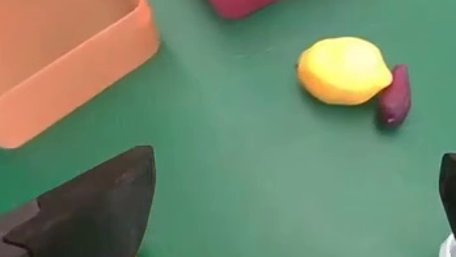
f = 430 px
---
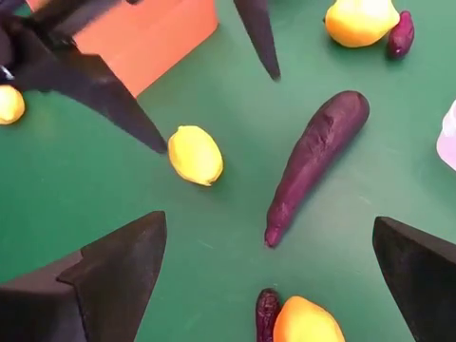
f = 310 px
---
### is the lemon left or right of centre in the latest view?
right

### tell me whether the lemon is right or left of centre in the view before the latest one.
right

